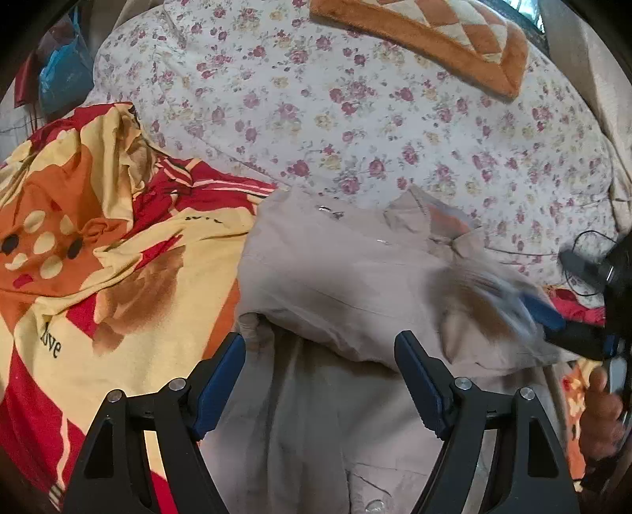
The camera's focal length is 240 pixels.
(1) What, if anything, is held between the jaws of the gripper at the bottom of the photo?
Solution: Nothing appears to be held
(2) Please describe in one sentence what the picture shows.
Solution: A beige-grey shirt lies among a floral fabric and a colourful red, yellow and orange blanket, with dark gripper jaws in the foreground and a second, hand-held device at the right.
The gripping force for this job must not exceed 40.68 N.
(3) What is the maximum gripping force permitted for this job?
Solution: 40.68 N
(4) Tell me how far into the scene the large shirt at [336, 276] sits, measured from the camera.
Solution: 21.8 centimetres from the camera.
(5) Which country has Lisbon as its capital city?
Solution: Portugal
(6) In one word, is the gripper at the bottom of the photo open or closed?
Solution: Open
